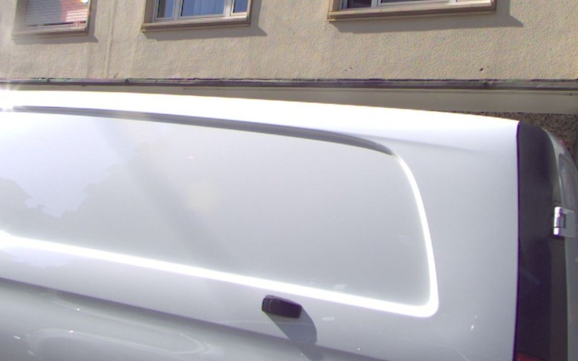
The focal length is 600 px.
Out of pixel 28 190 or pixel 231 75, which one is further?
pixel 231 75

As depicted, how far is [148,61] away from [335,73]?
368cm

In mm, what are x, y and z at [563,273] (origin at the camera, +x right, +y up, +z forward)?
(682, -225, 1500)

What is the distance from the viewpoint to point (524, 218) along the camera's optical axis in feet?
5.06

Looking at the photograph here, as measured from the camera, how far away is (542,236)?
1.51 m

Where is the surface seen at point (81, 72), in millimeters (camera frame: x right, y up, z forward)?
(-3949, 1969, 11298)

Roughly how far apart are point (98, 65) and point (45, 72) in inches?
58.1

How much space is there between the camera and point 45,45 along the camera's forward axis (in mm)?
11862

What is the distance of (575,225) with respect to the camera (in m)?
1.45

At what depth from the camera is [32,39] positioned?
39.5 ft

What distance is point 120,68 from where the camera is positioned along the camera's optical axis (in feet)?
35.4

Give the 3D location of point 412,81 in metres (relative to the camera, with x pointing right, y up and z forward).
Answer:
(1.38, 1.06, 6.82)

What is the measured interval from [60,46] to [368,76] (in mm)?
6563

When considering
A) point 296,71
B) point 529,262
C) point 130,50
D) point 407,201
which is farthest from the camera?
point 130,50

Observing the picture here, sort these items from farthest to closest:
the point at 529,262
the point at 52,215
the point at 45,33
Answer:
the point at 45,33
the point at 52,215
the point at 529,262

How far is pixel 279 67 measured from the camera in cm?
911

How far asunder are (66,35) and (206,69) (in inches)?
145

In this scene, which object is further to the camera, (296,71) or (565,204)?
(296,71)

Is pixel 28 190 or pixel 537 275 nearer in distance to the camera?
pixel 537 275

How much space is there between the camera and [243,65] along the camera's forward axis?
9449 mm

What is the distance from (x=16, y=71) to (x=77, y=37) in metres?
1.86

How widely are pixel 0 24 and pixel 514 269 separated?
13.5 metres

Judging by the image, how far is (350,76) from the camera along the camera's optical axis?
8.48 m
